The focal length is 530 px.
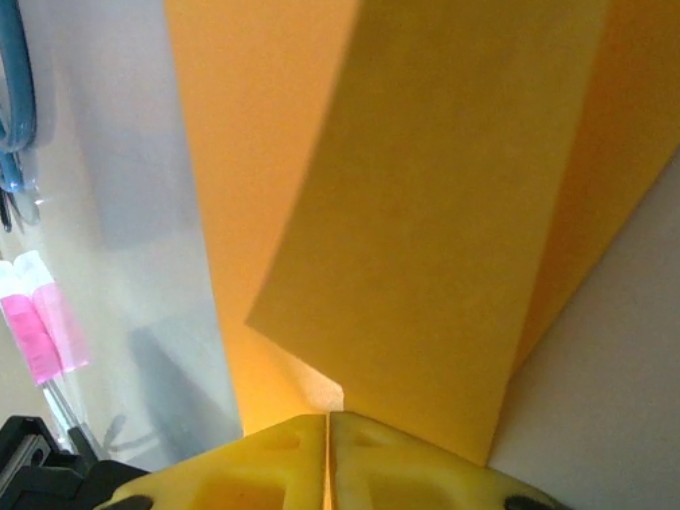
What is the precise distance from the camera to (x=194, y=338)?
148mm

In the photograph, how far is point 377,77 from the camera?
0.066 meters

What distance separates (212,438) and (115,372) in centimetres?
11.8

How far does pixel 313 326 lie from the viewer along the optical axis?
95mm

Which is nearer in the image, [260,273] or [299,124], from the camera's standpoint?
[299,124]

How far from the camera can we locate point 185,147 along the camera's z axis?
0.113m

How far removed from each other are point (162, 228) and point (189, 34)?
0.060 m

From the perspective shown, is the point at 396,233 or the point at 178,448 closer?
the point at 396,233

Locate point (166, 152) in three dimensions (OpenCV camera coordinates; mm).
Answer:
(-41, -24, 122)

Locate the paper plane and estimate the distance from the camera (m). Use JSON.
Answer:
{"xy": [459, 197], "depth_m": 0.064}

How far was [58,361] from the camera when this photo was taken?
0.443 meters

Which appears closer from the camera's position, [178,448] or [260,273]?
[260,273]

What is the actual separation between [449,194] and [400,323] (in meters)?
0.022

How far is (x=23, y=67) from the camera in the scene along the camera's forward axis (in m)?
0.199

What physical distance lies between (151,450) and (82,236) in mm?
108

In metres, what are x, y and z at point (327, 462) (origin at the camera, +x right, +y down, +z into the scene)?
(-0.002, 0.031, 0.080)

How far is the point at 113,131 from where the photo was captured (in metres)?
0.147

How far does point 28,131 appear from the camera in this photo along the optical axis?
228mm
